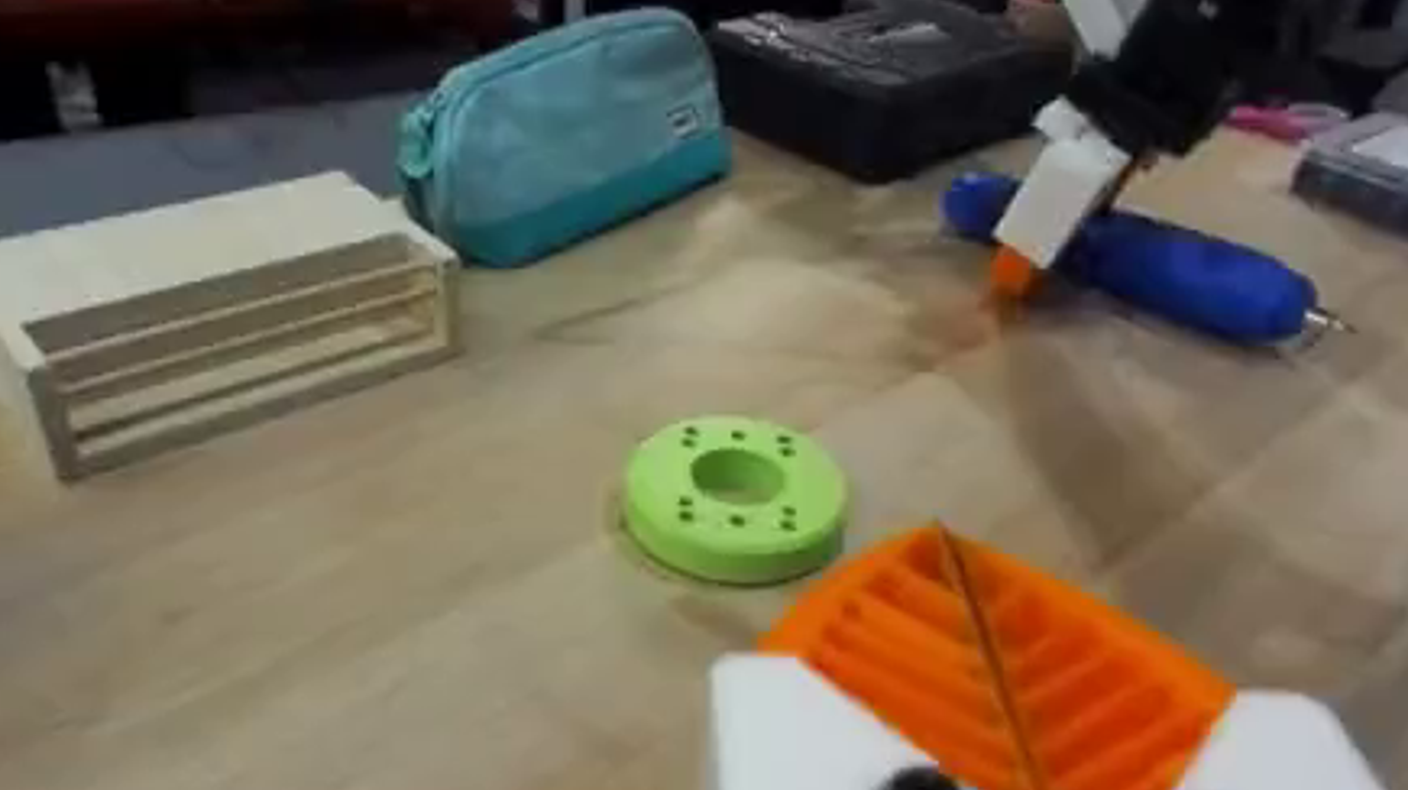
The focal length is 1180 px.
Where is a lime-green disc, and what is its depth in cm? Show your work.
Location: (736, 487)
Endpoints: (623, 500), (843, 500)
Apparent size = 843 - 623 = 220 px
Real size ≈ 8.5 cm
Distance = focal length × real size / apparent size = 1180 × 8.5 / 220 = 45.6 cm
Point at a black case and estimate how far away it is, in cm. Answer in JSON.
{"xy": [901, 82], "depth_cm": 73.5}
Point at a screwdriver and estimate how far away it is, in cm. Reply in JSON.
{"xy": [1202, 283], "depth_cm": 60.6}
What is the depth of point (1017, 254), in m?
0.623
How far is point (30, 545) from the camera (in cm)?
42.8
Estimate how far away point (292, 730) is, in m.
0.369
